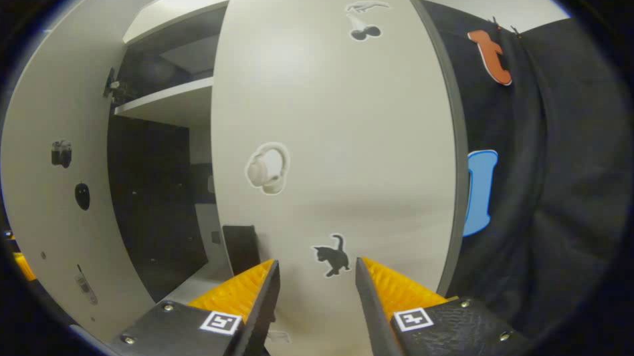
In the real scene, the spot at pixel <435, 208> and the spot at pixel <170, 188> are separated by 52 centimetres, point to point.
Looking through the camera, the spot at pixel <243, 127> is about 20 centimetres away.
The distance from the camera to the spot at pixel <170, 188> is 42 centimetres.
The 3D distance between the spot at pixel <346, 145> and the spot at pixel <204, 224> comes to 55 centimetres.
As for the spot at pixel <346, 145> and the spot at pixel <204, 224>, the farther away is the spot at pixel <204, 224>.
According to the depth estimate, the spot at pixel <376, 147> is 20 centimetres from the camera.
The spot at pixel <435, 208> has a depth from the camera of 20 centimetres.
